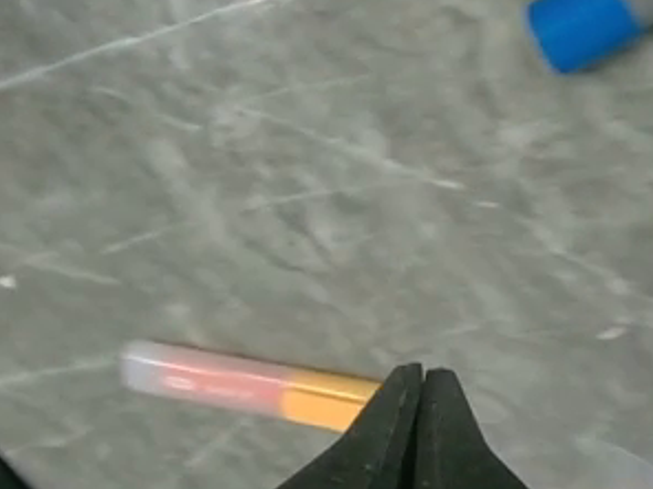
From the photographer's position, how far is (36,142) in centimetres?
37.8

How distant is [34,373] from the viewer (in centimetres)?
41.9

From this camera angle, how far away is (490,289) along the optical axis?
1.119 ft

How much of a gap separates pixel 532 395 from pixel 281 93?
0.518 ft

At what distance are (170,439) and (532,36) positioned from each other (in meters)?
0.246

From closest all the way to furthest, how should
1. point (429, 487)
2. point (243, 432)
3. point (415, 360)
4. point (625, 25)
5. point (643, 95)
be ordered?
point (429, 487), point (625, 25), point (643, 95), point (415, 360), point (243, 432)

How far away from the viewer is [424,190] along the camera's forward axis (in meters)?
0.336

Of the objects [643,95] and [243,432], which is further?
[243,432]

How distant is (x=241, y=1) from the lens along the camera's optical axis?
33.3 cm

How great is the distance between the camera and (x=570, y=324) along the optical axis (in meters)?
0.336

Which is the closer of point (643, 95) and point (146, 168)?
point (643, 95)

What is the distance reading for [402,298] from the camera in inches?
13.92

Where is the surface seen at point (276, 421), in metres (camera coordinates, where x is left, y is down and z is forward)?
(0.021, 0.079, 0.390)

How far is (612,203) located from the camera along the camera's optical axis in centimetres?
31.6

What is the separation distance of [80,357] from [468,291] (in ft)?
0.596

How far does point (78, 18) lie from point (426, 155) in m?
0.145

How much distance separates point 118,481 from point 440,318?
18.3 centimetres

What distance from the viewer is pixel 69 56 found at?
36.1 centimetres

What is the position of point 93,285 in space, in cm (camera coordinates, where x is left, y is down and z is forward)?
(9.9, 1.8, 39.4)

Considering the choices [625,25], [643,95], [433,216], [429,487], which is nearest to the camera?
[429,487]

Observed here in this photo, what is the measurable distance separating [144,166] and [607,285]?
0.630ft

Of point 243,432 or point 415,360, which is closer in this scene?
point 415,360

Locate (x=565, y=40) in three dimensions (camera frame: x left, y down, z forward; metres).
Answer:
(-0.078, -0.067, 0.279)
